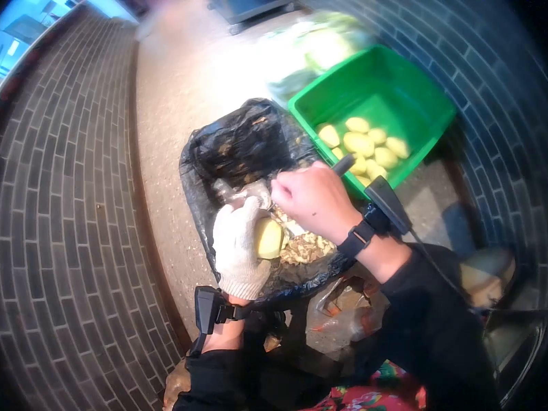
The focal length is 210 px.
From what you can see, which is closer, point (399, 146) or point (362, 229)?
point (362, 229)

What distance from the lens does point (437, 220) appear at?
686 mm

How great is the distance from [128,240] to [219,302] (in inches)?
30.23

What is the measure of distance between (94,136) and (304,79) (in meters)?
1.044

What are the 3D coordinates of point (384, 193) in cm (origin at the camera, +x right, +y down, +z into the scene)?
(12.3, -1.4, 21.1)

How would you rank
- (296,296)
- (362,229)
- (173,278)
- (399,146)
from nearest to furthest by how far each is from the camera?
1. (362,229)
2. (296,296)
3. (399,146)
4. (173,278)

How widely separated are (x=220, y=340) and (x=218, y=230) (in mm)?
177

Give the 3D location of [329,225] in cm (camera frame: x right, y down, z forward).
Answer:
(6.5, 2.3, 23.7)

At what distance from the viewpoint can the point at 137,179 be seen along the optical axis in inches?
39.29

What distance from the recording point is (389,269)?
0.710 ft

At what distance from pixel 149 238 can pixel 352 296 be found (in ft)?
3.204

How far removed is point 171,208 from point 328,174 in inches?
35.79

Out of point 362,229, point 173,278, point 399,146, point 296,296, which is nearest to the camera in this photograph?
point 362,229

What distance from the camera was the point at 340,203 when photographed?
242mm

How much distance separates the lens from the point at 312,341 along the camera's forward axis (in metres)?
0.742

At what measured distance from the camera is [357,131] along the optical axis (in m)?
0.729

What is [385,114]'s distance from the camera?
694mm

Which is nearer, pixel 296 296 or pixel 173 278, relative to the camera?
pixel 296 296

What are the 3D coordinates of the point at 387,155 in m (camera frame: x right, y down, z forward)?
(0.427, -0.187, 0.689)

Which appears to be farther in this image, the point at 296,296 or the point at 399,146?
the point at 399,146

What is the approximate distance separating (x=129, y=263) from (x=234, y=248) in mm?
762

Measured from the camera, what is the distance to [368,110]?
28.17 inches

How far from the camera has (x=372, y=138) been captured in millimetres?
703
